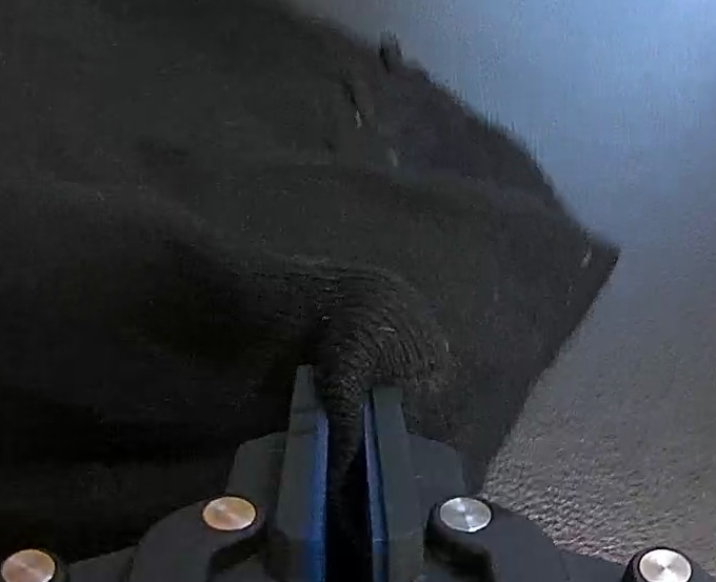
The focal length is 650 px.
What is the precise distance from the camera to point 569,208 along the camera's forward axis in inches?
7.64

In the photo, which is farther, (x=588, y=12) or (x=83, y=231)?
(x=588, y=12)

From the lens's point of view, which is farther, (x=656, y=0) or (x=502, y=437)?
(x=656, y=0)

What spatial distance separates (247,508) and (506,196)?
0.120m

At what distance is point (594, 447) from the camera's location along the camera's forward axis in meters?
0.161

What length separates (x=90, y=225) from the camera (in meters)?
0.146

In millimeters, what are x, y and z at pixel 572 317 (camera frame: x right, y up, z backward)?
(59, -8, -173)

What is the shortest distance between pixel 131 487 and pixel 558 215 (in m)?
0.130

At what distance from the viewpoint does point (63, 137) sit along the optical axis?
169 millimetres

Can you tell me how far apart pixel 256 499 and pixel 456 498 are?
0.088 ft

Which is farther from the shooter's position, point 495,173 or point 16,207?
point 495,173

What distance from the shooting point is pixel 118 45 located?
0.622ft

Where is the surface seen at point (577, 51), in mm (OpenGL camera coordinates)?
(86, 91, -228)

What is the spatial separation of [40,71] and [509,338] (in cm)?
16.3

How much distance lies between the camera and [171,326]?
137 millimetres

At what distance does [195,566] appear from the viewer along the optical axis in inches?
2.73

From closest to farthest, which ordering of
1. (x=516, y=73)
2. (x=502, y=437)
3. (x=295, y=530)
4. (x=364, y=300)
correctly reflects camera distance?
(x=295, y=530) < (x=364, y=300) < (x=502, y=437) < (x=516, y=73)

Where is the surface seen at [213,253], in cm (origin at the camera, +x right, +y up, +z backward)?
(-3.2, 0.8, -14.0)

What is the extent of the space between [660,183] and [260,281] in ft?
0.476

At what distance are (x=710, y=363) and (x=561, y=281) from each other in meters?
0.058

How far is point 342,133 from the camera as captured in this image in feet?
0.588

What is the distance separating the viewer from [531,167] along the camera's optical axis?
0.187m

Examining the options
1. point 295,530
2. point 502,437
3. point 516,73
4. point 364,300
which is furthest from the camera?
point 516,73
